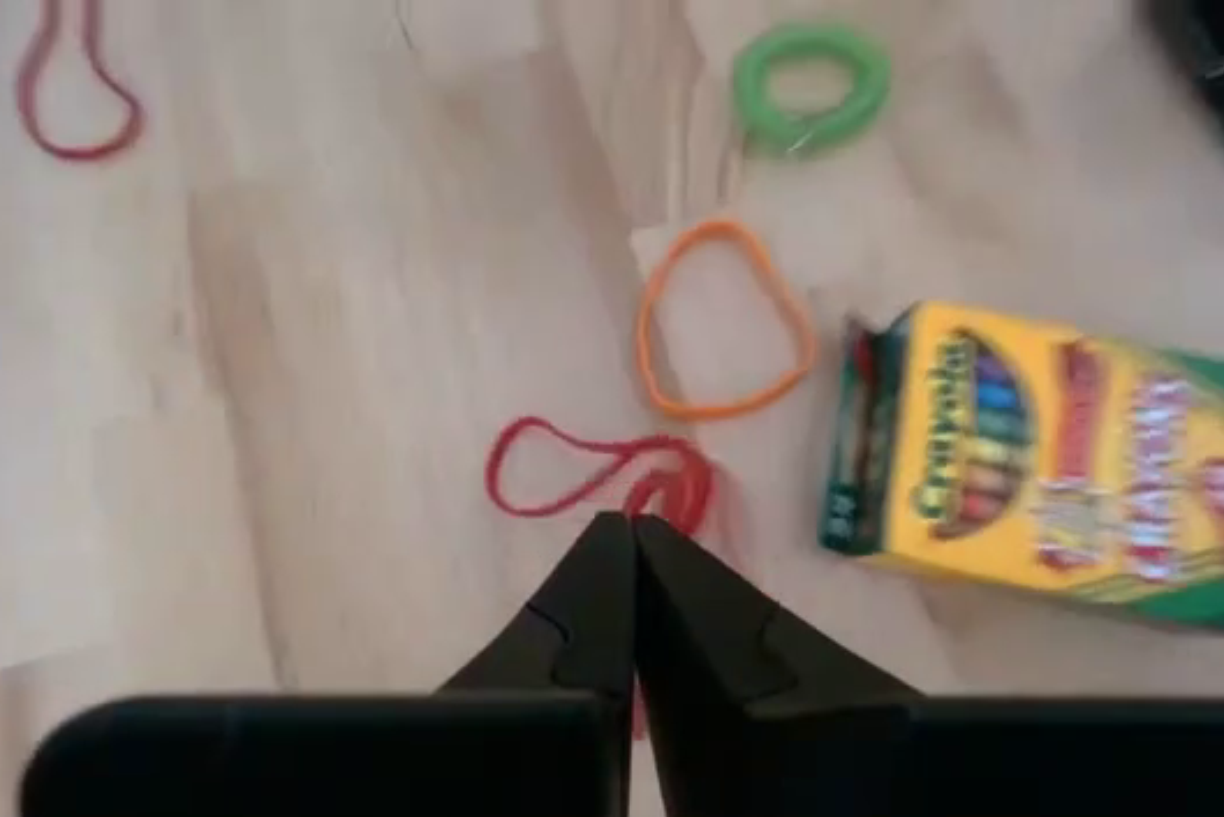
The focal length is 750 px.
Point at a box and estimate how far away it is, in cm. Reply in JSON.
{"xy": [1053, 461], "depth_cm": 19.2}
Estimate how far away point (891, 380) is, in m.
0.208
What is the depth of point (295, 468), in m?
0.230
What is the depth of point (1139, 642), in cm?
20.7
